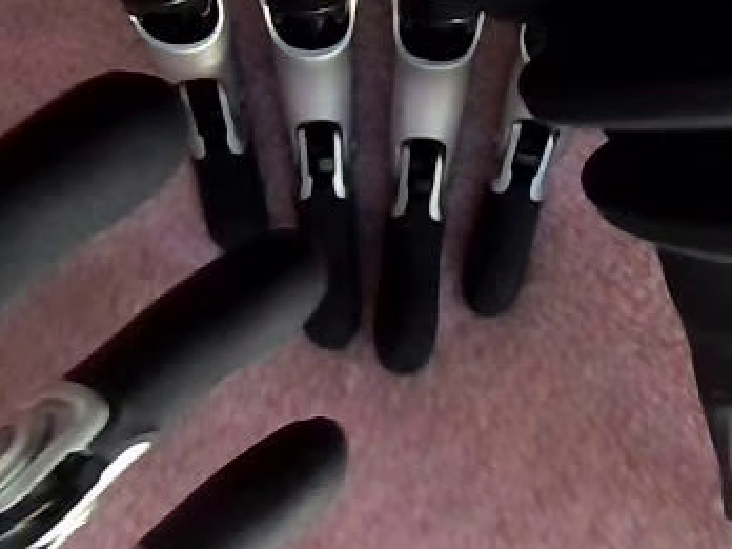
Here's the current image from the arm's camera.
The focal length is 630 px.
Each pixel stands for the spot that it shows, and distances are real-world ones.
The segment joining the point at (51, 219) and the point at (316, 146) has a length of 2.8 inches.
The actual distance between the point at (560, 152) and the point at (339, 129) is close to 2.4 inches.
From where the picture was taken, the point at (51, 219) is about 3.5 inches away.
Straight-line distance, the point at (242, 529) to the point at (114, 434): 1.0 inches.
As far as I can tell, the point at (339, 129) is 5.8 inches from the camera.
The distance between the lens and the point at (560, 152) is 6.6 inches.
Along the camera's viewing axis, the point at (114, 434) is 3.4 inches out.
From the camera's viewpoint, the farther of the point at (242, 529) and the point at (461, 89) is the point at (461, 89).
